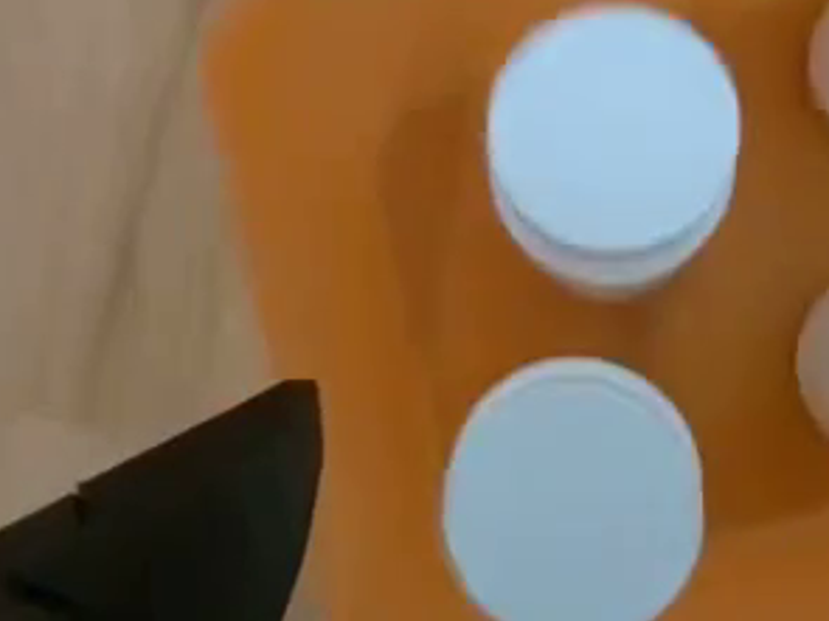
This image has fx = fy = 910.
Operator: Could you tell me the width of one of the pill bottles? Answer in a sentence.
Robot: A grasp on one of the pill bottles requires a jaw opening of about 3.4 centimeters.
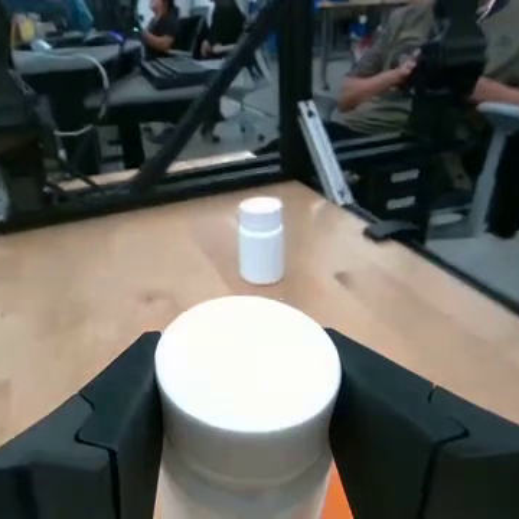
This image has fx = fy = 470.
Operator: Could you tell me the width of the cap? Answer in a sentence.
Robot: A grasp on the cap requires a jaw opening of about 3.1 centimeters.
